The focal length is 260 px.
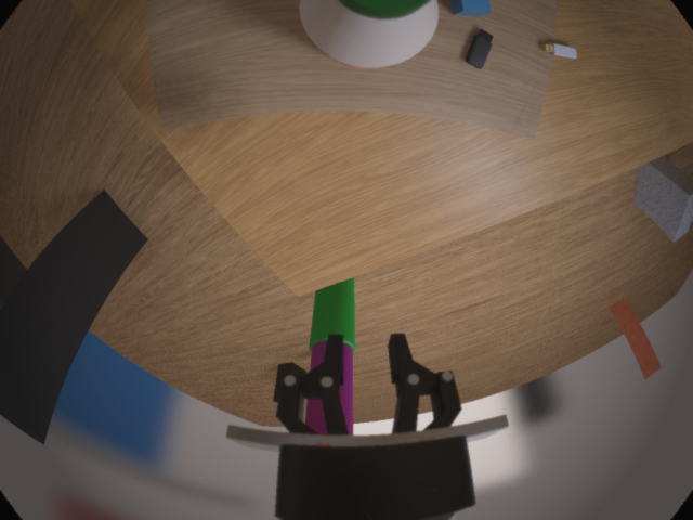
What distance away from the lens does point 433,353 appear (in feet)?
6.699

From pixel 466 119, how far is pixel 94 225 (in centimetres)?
159.6

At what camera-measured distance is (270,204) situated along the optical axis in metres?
0.289

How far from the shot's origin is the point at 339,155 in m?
0.250

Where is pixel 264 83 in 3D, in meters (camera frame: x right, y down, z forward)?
(-0.077, -0.166, 0.196)

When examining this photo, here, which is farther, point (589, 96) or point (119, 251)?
point (119, 251)

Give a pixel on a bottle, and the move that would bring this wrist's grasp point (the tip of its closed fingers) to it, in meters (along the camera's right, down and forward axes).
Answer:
[368, 34], offset (-0.002, -0.115, -0.056)

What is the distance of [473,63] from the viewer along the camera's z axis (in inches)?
6.61

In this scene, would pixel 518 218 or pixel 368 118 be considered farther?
pixel 518 218

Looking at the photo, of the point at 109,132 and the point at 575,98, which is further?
the point at 109,132

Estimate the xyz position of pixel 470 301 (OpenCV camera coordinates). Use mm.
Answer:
(818, 275, 1558)

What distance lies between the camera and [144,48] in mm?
146

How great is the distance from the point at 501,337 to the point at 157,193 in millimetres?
2679

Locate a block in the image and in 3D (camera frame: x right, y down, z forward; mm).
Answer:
[470,8], at (101, -206, 121)

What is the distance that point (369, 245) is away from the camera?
0.329 metres

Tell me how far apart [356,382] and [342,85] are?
2697mm

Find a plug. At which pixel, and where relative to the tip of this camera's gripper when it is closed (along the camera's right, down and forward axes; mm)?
[479,49], offset (111, -229, 37)

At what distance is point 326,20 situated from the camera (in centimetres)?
6.4

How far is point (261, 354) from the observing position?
6.861 ft

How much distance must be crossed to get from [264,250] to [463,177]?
0.876 feet
